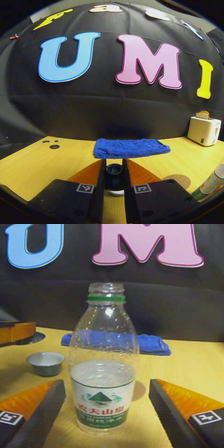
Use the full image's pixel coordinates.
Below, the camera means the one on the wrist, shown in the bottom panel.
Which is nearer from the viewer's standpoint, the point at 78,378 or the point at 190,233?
the point at 78,378

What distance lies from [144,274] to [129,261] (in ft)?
0.233

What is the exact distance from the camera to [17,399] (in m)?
0.103

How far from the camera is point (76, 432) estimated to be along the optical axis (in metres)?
0.208

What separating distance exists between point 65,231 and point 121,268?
0.921 ft

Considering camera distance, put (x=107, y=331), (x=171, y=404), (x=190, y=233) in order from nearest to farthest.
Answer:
(x=171, y=404)
(x=107, y=331)
(x=190, y=233)

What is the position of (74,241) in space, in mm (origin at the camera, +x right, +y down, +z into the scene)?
(-134, -397, 556)

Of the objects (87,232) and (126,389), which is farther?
(87,232)

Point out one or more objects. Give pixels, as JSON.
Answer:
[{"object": "upright water bottle", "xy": [103, 359]}]

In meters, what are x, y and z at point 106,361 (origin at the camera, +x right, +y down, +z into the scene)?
(-0.004, 0.025, 0.159)

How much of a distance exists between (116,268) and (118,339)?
1.631 ft

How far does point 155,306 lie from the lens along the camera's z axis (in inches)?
23.94

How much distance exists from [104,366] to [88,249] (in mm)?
565

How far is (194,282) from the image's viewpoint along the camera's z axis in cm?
54.2

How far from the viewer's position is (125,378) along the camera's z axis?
0.166 metres

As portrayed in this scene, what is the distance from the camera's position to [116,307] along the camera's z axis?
164 mm

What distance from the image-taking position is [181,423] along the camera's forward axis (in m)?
0.081

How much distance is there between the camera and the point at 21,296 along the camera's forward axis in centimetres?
68.3
